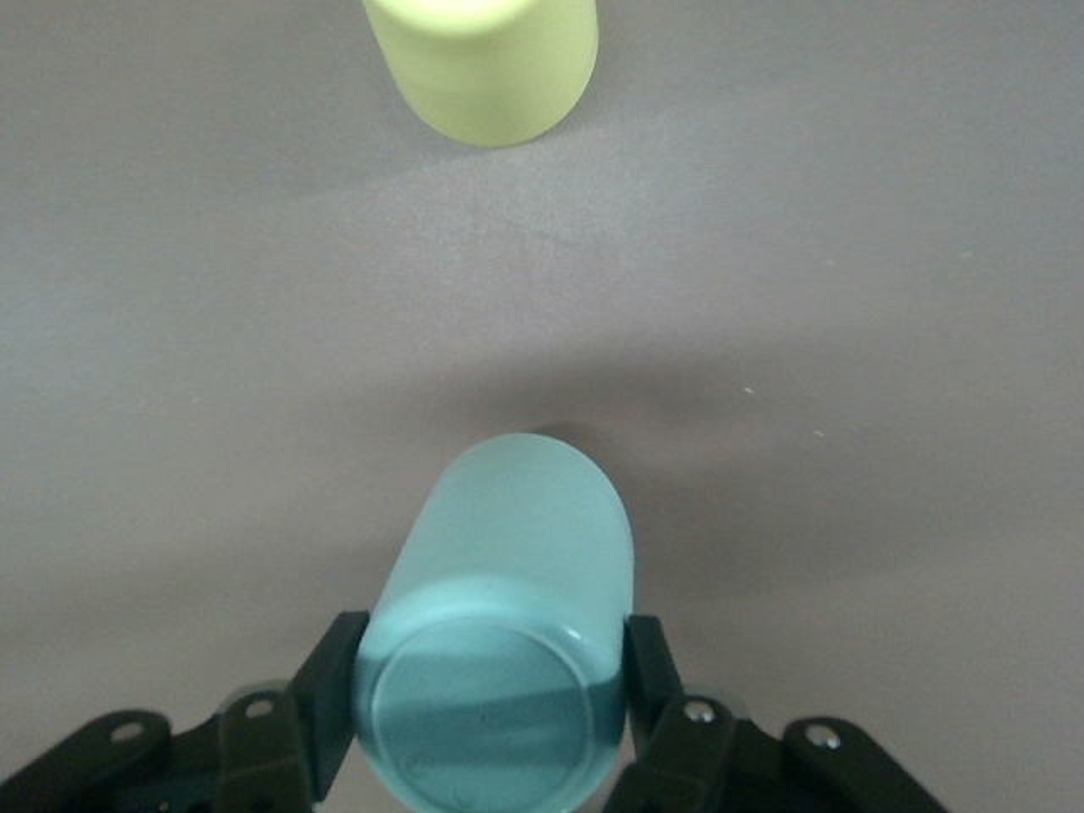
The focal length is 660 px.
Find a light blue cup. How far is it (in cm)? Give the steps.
Position in the image: (492, 703)
Edges: (374, 615), (622, 632)
Apparent size = √((622 - 374)² + (632 - 615)²) = 249 px
True size ≈ 5.0 cm
Depth = focal length · true size / apparent size = 660 · 5.0 / 249 = 13.3 cm
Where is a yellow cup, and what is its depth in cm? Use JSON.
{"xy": [492, 71], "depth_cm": 18.1}
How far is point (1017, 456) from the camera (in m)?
0.248
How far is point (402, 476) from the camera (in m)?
0.261
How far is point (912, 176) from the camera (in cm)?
23.3
